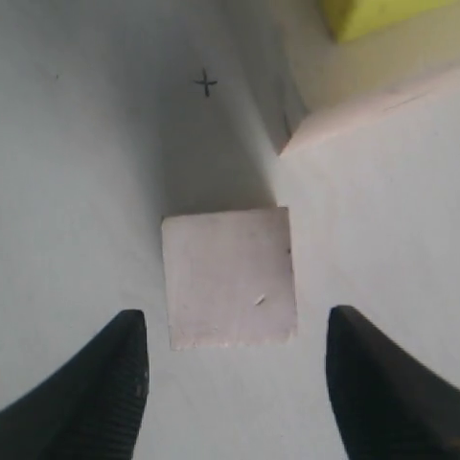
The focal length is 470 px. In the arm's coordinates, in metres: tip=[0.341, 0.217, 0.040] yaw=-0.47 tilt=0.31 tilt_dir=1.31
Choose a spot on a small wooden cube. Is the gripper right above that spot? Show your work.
Small wooden cube: at (230, 278)
Going straight down, the gripper lands at: (239, 320)
Gap right in the picture ≈ -0.003 m
Gap up in the picture ≈ 0.012 m
Picture right, in the arm's axes = (cos(yaw), sin(yaw)) = (cos(-0.47), sin(-0.47)) = (0.892, -0.453)
Picture up, in the arm's axes = (-sin(yaw), cos(yaw)) = (0.453, 0.892)
Move = gap right * picture right + gap up * picture up = -0.003 * (0.892, -0.453) + 0.012 * (0.453, 0.892) = (0.003, 0.012) m
Target = tip + move = (0.341, 0.217) + (0.003, 0.012) = (0.344, 0.229) m
Length of the move = sqrt(0.003^2 + 0.012^2) = 0.012 m
Lined up (within 0.02 m)? 0.012 < 0.02, so yes
